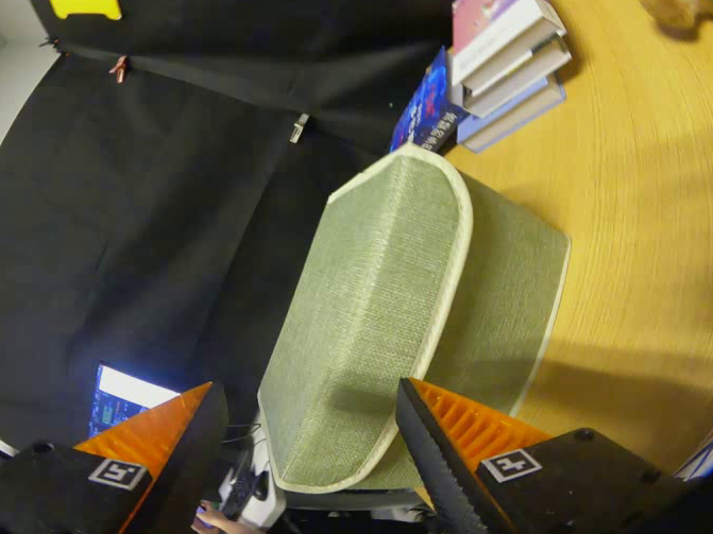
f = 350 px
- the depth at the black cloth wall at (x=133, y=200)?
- About 94.8 centimetres from the camera.
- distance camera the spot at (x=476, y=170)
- The camera is 44.2 centimetres from the spot at (x=476, y=170).
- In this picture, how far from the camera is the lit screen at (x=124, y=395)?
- About 76.9 centimetres.
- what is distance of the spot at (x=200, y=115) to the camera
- About 100.8 centimetres.
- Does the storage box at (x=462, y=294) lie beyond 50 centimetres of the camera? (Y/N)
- N
